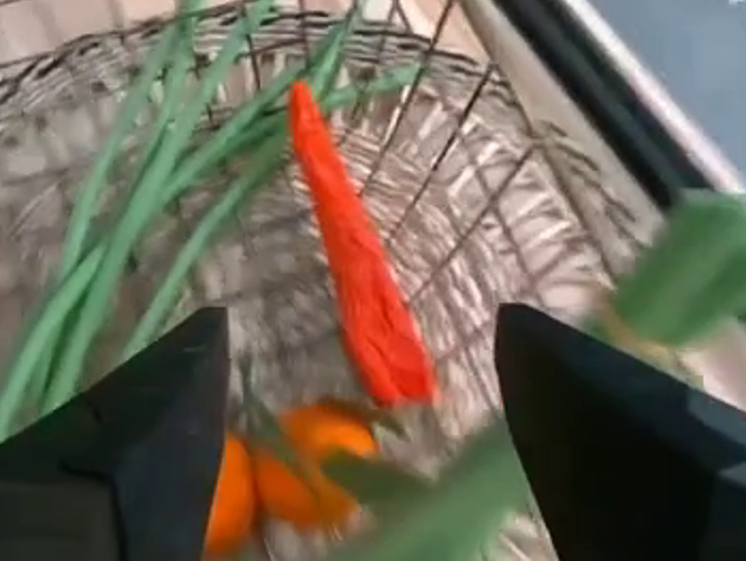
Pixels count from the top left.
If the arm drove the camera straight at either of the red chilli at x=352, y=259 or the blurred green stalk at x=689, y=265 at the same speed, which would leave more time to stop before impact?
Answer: The red chilli.
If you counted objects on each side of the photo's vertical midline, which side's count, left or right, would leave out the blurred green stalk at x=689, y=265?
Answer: Left.
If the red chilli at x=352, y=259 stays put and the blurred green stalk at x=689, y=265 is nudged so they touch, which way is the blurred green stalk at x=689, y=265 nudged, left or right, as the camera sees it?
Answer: Left.
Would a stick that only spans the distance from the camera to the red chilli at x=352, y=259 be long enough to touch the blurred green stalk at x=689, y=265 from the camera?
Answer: Yes.
